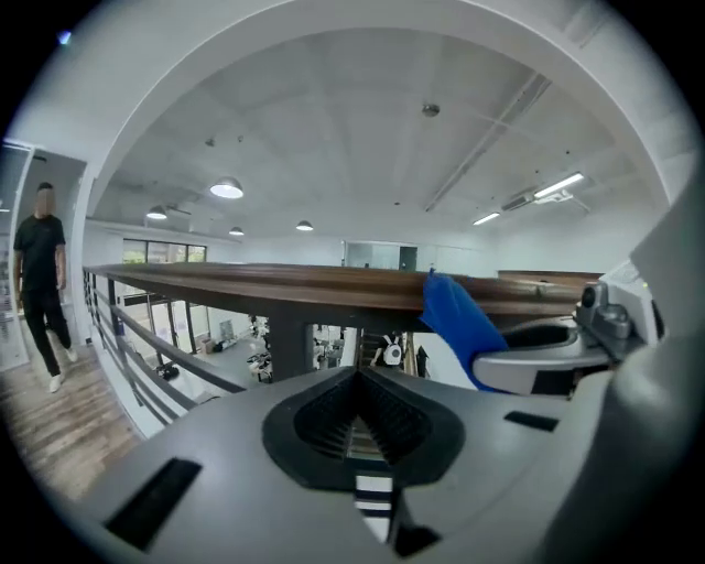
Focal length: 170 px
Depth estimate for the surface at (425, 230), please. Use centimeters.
The depth is 590 cm.
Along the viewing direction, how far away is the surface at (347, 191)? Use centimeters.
That's 511 cm.
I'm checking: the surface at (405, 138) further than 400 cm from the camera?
no
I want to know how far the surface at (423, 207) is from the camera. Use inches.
Looks like 226 in.
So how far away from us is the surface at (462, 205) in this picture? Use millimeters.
Its depth is about 4744 mm.
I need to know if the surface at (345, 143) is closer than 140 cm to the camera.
no
